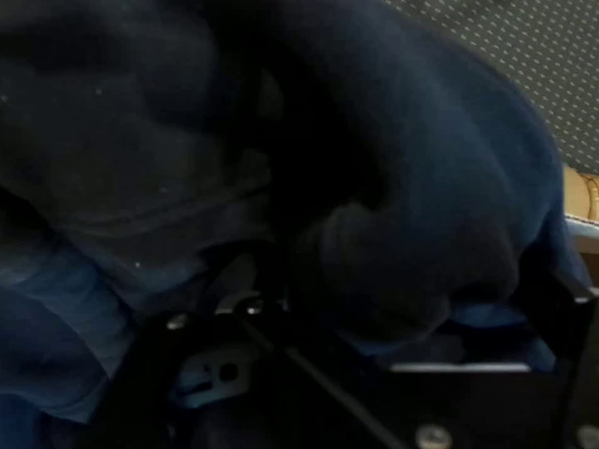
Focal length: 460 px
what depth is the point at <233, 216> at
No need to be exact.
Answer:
14 centimetres
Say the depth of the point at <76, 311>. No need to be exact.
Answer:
17 centimetres
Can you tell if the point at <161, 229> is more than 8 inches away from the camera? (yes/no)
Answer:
no
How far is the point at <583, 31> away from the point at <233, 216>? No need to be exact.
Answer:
133 centimetres
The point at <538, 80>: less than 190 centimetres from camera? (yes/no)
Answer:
yes
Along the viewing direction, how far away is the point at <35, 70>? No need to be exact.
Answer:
13 centimetres
